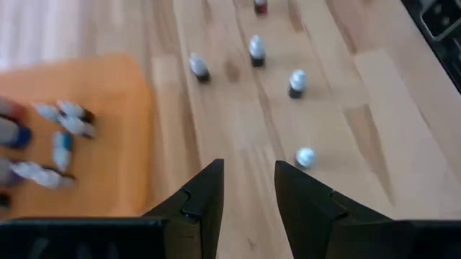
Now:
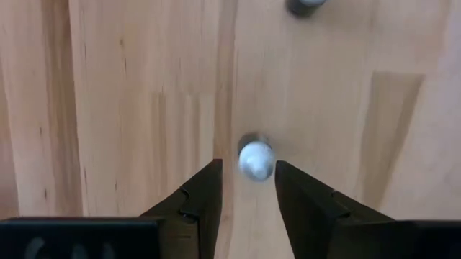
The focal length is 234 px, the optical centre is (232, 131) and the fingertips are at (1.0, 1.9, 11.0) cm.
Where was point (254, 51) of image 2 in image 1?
[283, 119]
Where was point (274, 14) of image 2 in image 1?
[285, 101]
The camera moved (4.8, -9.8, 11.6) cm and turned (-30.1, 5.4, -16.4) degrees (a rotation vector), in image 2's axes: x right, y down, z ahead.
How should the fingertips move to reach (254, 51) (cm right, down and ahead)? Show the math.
Match in image 1: (283, 119)
Lens distortion: small
Corrected for the turn = (283, 119) rotated by (30.1, -5.4, 16.4) degrees = (288, -2)
Disparity in y = -2 - 51 = -53 px
Pixels from centre = -2 - 131 = -133 px
Depth = (focal length × move down - pixels from centre × move ahead) / disparity = (234 × (-9.8) - (-133) × 11.6) / (-53) = (-2293.2 - (-1542.8)) / (-53) = -750.4 / (-53) = 14.2 cm
Right of the camera = (x - centre x) × depth / focal length = (254 - 232) × 14.2 / 234 = 1.3 cm
Down from the camera = (y - centre y) × depth / focal length = (51 - 131) × 14.2 / 234 = -4.9 cm
Offset = (right, down, depth) - fingertips = (1.3, -4.9, 14.2) - (1.0, 1.9, 11.0) = (0.3, -6.8, 3.2) cm
Between the fingers? no
